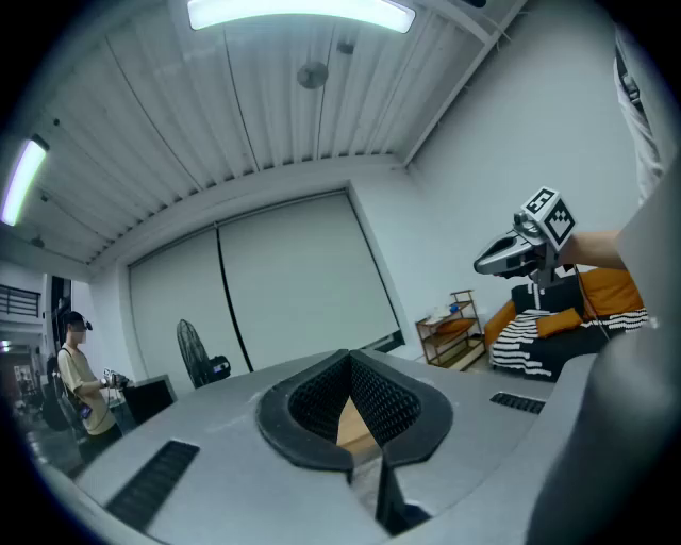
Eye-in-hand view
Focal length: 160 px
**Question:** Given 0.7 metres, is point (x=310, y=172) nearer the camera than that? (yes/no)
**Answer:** No.

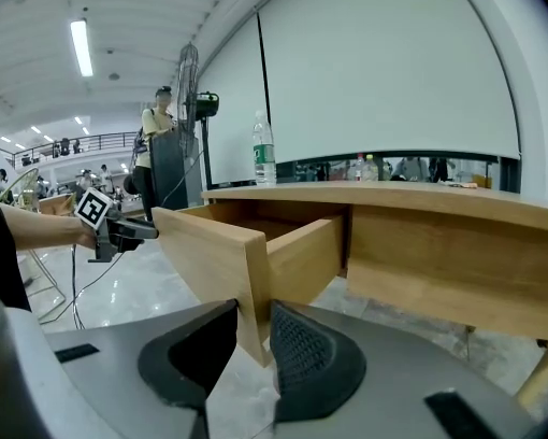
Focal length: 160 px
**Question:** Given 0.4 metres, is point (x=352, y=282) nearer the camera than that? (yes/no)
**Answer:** Yes.

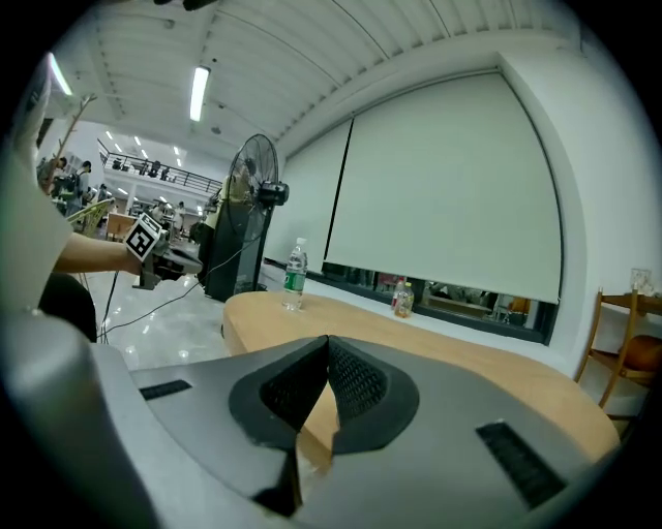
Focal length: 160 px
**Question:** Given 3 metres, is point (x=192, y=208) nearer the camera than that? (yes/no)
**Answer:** No.

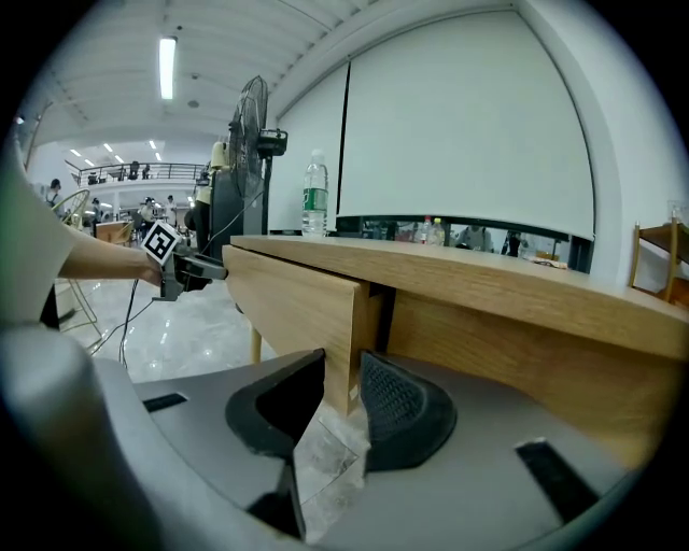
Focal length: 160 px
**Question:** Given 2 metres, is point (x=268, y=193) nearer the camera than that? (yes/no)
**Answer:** Yes.

